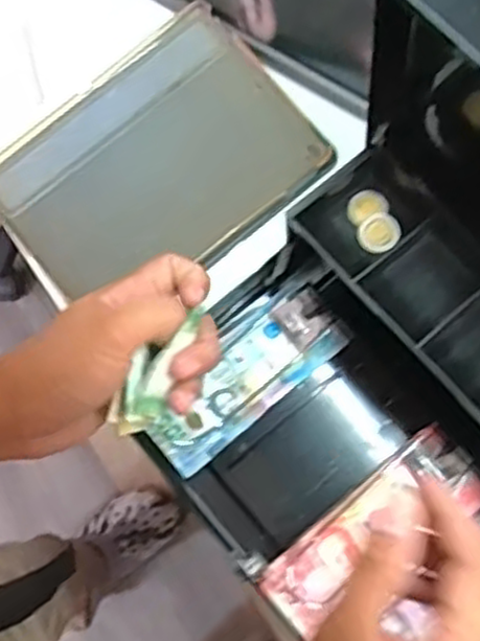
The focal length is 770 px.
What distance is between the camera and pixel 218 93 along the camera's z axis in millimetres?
641

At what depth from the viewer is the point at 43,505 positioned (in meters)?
1.337

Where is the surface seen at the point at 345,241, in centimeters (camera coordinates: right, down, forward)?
(7.0, -5.3, 51.3)

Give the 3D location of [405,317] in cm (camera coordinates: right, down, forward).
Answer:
(10.7, -0.2, 49.6)

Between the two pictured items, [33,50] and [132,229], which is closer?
[132,229]

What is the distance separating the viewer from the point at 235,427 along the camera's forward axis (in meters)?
0.568

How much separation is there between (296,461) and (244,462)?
3.8cm

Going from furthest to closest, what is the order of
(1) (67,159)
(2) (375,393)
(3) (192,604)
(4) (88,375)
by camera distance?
(3) (192,604)
(1) (67,159)
(2) (375,393)
(4) (88,375)

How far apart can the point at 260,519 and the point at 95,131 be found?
336mm

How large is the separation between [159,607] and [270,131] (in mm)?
889

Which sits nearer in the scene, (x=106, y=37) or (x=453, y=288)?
(x=453, y=288)

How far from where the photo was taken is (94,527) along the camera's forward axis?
1265mm

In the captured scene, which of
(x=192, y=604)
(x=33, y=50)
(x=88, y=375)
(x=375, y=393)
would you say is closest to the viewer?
(x=88, y=375)

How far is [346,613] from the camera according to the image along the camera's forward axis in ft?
0.977

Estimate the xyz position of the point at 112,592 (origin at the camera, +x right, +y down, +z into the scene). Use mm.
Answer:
(-210, 448, 1272)

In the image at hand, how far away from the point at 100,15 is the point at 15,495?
0.877m

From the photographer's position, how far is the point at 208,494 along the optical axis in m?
0.562

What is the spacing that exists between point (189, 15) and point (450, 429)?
38.7 centimetres

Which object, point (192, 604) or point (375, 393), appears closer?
point (375, 393)

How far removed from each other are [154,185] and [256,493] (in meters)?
0.265

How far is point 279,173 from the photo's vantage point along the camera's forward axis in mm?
641

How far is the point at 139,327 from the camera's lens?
0.395 m

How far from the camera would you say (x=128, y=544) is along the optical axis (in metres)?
1.241
